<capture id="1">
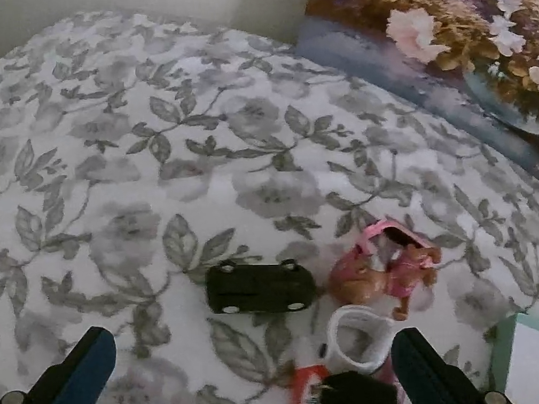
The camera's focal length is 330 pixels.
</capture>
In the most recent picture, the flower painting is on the right.
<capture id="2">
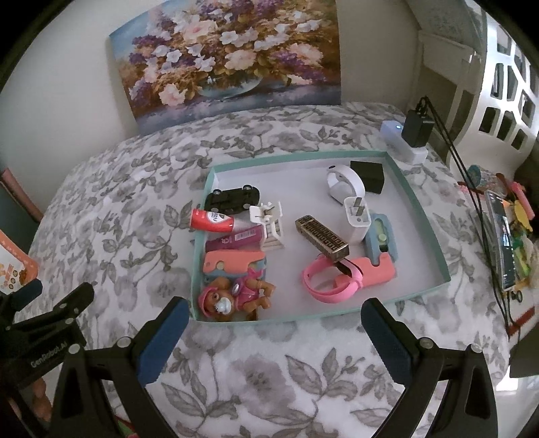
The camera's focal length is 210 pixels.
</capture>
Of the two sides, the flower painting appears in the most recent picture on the left.
